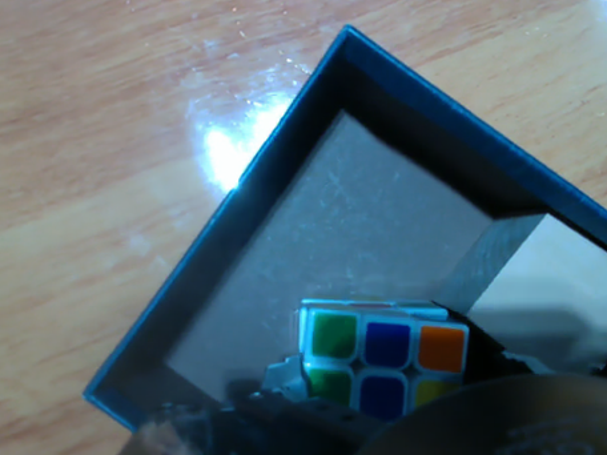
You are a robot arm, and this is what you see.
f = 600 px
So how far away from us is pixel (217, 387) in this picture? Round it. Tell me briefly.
27 centimetres or so.
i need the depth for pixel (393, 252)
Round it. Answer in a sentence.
It's roughly 27 centimetres from the lens.
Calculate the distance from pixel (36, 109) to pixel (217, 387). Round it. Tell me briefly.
Somewhere around 15 centimetres.
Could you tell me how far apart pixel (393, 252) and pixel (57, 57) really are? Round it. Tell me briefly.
Roughly 17 centimetres.
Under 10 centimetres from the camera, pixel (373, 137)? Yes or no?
No
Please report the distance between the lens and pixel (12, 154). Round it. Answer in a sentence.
It's roughly 27 centimetres from the lens.
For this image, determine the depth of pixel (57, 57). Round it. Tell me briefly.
About 27 centimetres from the camera.
